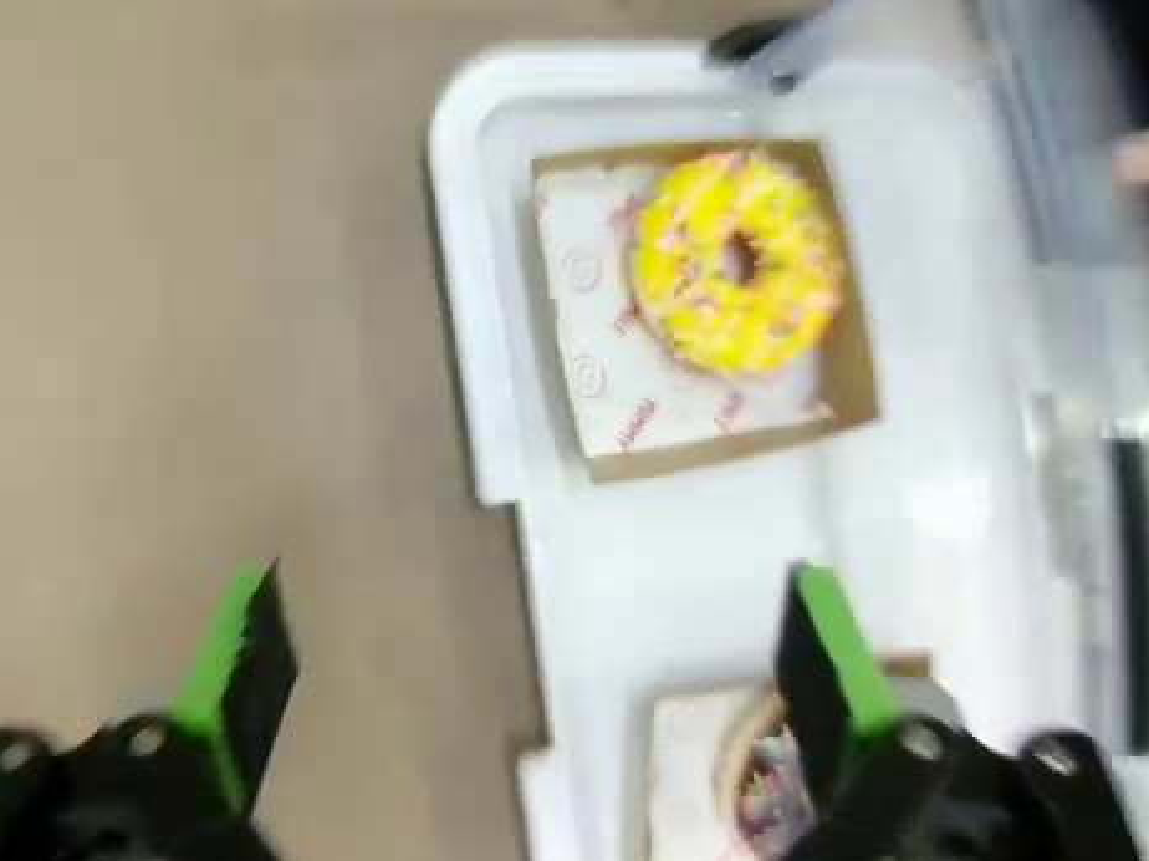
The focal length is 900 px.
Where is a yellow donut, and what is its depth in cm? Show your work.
Position in the image: (739, 269)
Edges: (737, 153), (737, 374)
Span in pixels = 374 − 153 = 221 px
Real span ≈ 9.3 cm
Distance = focal length × real span ÷ span in pixels = 900 × 9.3 ÷ 221 = 37.9 cm
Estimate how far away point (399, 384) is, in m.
0.35
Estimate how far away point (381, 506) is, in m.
0.35
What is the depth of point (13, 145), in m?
0.33
